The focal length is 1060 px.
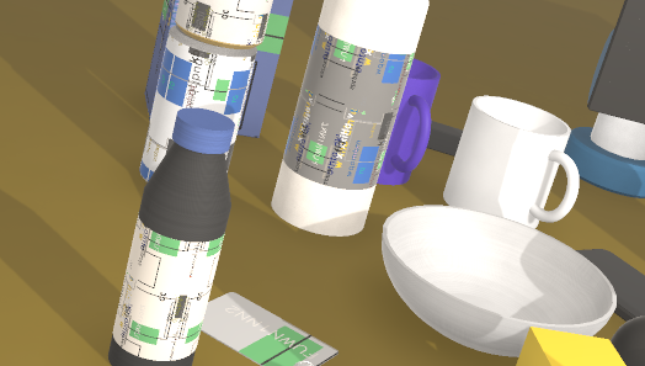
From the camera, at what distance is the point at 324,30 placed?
30.37 inches

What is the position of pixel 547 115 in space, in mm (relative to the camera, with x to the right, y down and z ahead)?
(205, -62, 951)

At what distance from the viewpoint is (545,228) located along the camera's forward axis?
3.093 ft

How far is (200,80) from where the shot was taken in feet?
2.528

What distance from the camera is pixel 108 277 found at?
675 mm

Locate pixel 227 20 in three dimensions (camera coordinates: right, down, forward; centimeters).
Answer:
(-6.8, -11.6, 75.4)

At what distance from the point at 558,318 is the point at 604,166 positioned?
0.369 m

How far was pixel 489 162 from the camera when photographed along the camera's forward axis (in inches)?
35.30

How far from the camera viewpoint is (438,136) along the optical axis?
3.470 feet

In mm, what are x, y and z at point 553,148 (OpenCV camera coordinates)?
(197, -29, 892)

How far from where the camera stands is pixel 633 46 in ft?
2.977

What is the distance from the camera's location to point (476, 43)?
1.578m

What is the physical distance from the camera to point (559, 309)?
2.480 feet
